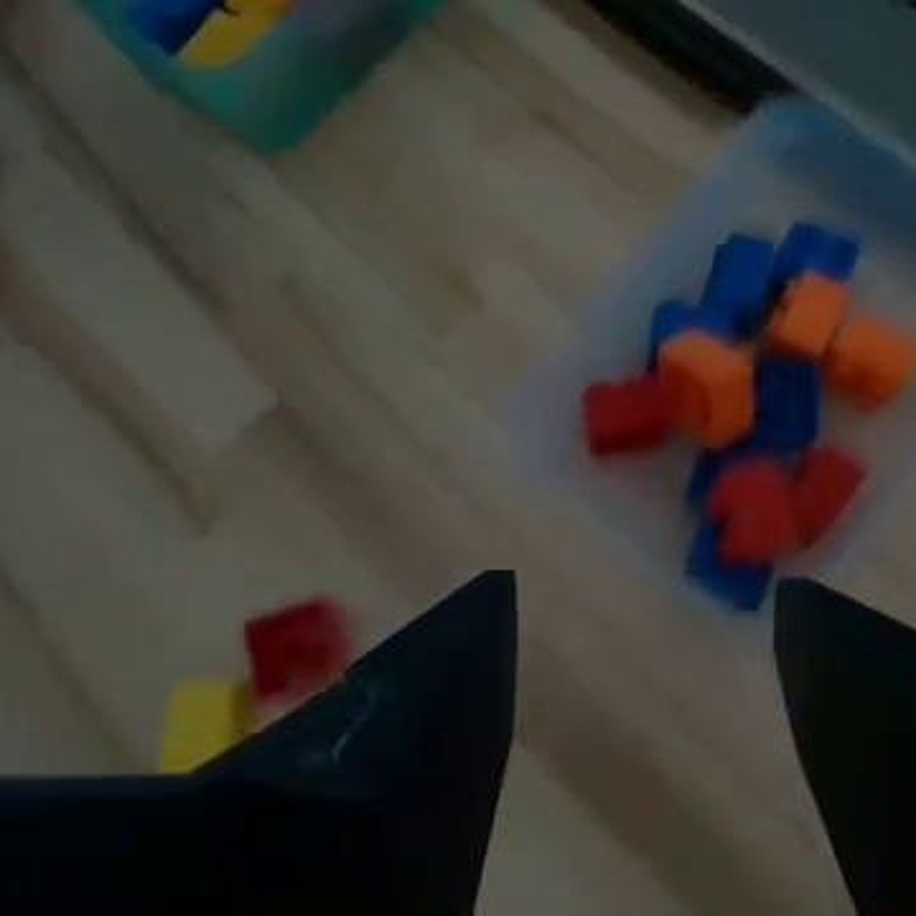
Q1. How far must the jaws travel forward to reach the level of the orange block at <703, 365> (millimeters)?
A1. 207 mm

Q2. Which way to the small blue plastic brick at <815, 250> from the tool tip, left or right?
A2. Right

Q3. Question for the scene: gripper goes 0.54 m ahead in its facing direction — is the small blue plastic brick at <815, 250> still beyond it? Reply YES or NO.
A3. NO

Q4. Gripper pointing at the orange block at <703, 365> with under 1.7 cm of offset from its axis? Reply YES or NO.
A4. NO

